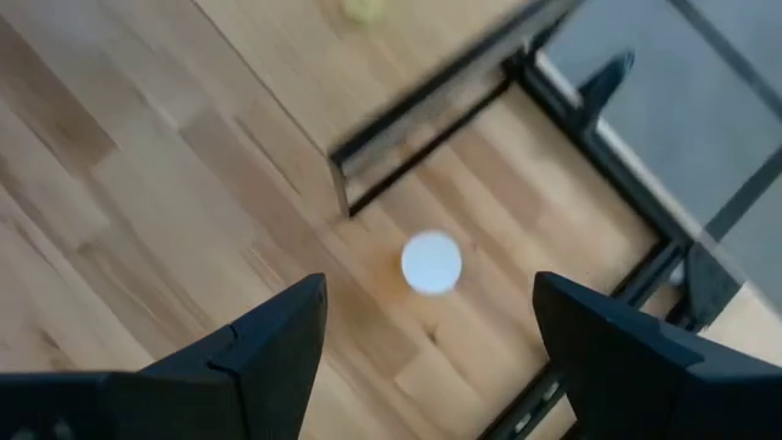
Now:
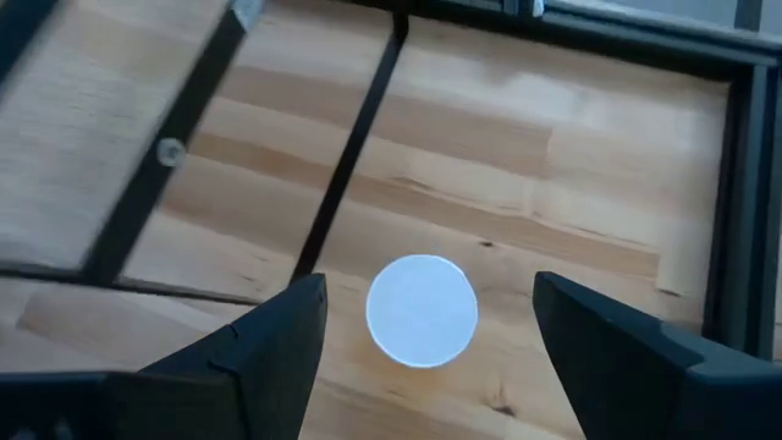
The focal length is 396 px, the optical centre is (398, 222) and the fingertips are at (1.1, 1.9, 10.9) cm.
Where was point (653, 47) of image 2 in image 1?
[633, 195]
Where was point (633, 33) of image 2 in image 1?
[628, 180]
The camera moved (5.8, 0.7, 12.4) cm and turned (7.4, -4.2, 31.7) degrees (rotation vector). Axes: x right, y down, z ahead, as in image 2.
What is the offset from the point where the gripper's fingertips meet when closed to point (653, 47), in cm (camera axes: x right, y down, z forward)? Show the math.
Same point in image 1: (633, 195)
Lens distortion: small
With the camera's turn undone = (633, 195) rotated by (-7.4, 4.2, -31.7) degrees = (630, 113)
Disparity in y = 113 - 47 = 66 px
Pixels from centre = 113 - 222 = -109 px
Depth = (focal length × move down - pixels from centre × move ahead) / disparity = (396 × 0.7 - (-109) × 12.4) / 66 = (277.2 - (-1351.6)) / 66 = 1628.8 / 66 = 24.7 cm
Right of the camera ≈ 16.1 cm
Down from the camera ≈ -11.1 cm
Offset = (right, down, depth) - fingertips = (16.1, -11.1, 24.7) - (1.1, 1.9, 10.9) = (15.0, -13.0, 13.8) cm
Between the fingers? no
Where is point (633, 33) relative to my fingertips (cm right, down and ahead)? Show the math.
Same point in image 1: (628, 180)
Lens distortion: small
With the camera's turn undone = (628, 180) rotated by (-7.4, 4.2, -31.7) degrees = (616, 104)
Disparity in y = 104 - 33 = 71 px
Pixels from centre = 104 - 222 = -118 px
Depth = (focal length × move down - pixels from centre × move ahead) / disparity = (396 × 0.7 - (-118) × 12.4) / 71 = (277.2 - (-1463.2)) / 71 = 1740.4 / 71 = 24.5 cm
Right of the camera ≈ 14.7 cm
Down from the camera ≈ -11.8 cm
Offset = (right, down, depth) - fingertips = (14.7, -11.8, 24.5) - (1.1, 1.9, 10.9) = (13.6, -13.7, 13.6) cm
Between the fingers? no
